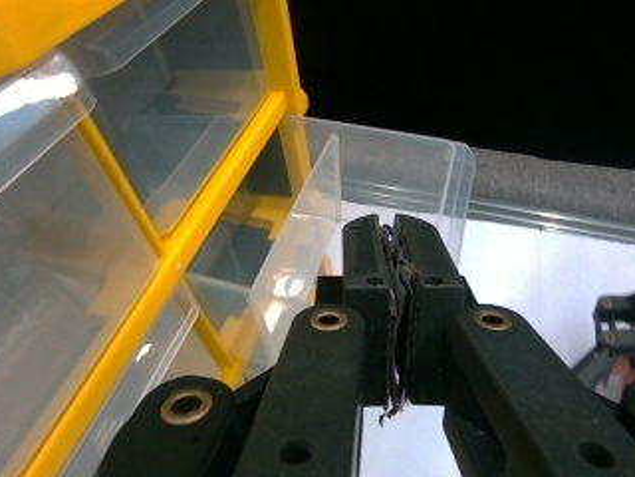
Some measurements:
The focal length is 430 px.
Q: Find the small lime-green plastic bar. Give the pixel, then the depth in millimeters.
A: not in this picture
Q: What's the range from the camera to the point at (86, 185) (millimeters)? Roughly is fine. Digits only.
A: 131
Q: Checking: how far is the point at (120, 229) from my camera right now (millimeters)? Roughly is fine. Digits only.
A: 145
